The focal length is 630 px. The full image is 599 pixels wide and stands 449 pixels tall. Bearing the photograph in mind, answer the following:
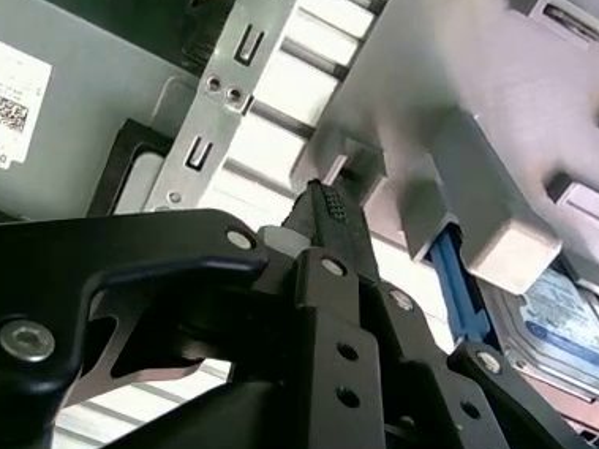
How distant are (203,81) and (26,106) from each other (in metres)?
0.064

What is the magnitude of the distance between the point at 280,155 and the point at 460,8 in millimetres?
128

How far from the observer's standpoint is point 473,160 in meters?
0.307

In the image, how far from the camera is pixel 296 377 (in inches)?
3.38

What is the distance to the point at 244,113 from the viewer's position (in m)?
0.192

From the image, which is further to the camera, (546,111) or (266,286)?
(546,111)

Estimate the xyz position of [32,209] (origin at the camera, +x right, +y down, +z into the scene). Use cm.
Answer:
(-9.6, -0.5, 22.3)

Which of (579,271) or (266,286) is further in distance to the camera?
(579,271)

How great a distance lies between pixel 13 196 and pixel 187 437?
0.176 meters

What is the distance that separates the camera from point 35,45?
0.646 ft

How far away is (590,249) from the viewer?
40.1 centimetres

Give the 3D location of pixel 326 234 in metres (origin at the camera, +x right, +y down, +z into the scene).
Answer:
(0.006, 0.002, 0.139)

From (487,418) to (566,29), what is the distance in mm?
277

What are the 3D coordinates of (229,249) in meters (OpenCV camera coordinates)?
(-0.012, 0.004, 0.111)

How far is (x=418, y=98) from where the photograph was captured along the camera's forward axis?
360 millimetres

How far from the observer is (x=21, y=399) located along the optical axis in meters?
0.068

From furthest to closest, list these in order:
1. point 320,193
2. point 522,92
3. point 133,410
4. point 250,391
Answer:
point 133,410
point 522,92
point 320,193
point 250,391

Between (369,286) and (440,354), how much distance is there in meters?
0.021

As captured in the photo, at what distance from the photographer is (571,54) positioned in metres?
0.347

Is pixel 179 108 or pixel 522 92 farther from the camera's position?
pixel 522 92

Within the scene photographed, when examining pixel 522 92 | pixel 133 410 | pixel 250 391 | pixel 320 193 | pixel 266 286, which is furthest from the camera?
pixel 133 410

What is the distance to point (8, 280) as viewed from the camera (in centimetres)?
8.0

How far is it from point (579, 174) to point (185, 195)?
0.877 ft
